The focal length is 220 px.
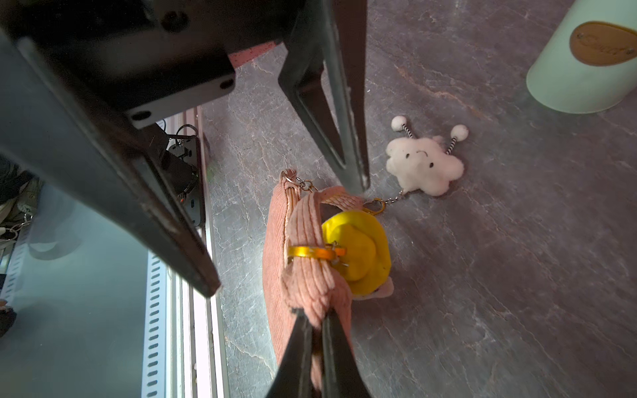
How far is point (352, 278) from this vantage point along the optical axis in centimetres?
14.4

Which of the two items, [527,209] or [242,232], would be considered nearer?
[527,209]

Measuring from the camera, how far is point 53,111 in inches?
1.94

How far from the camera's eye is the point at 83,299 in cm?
40.4

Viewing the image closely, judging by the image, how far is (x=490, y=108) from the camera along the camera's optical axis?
0.33 m

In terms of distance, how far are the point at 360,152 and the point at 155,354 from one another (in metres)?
0.42

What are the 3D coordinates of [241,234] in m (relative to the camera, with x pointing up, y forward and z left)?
(-0.061, 0.366, 0.120)

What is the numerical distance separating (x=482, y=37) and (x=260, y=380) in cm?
58.9

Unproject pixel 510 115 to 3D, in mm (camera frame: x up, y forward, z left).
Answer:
(104, 314, -276)

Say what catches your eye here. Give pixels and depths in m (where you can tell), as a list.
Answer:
- pale green pencil cup [586,69]
- yellow charm [358,255]: 0.146 m
- gold ring [310,252]
- strap [341,198]
- decoration [424,168]: 0.292 m

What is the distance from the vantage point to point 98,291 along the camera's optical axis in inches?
15.83

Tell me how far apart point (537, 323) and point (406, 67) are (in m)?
0.38

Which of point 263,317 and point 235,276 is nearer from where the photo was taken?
point 263,317

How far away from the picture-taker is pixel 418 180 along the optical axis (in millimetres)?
297

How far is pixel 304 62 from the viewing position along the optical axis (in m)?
0.10

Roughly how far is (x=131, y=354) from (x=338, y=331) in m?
0.43

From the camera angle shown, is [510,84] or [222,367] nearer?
[222,367]

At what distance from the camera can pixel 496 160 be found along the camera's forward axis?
29.9cm
